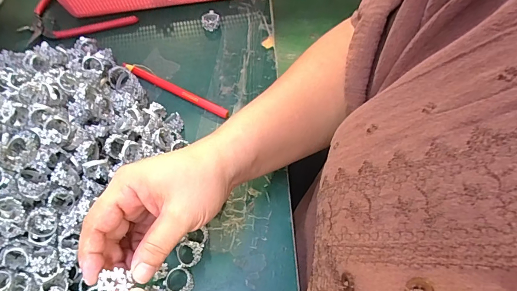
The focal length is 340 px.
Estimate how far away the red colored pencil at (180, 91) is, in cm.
37.9
